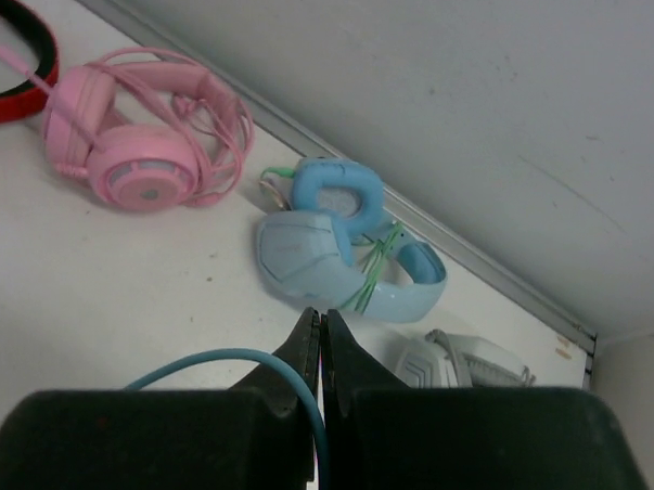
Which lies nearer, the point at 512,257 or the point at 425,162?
the point at 425,162

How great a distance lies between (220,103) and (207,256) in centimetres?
18.1

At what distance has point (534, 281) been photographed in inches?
26.59

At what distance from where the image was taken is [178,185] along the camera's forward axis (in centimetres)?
41.2

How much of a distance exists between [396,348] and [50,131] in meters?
0.424

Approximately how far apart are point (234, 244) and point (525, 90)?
35.8 centimetres

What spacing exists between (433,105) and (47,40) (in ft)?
1.414

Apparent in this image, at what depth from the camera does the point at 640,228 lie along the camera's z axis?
524 millimetres

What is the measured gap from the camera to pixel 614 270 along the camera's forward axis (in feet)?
1.946

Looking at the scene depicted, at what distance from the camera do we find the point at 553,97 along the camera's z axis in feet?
1.466

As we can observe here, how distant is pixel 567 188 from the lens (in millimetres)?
523

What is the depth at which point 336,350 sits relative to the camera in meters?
0.100

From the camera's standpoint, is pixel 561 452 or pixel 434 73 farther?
pixel 434 73

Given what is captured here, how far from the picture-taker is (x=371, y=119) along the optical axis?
22.34 inches

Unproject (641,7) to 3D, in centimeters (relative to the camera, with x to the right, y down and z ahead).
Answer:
(26.5, -20.1, 36.1)

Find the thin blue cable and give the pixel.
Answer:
[231,355]

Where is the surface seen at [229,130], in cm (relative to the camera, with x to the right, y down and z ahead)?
(-11.0, -12.8, 47.9)

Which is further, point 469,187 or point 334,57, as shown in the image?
point 469,187
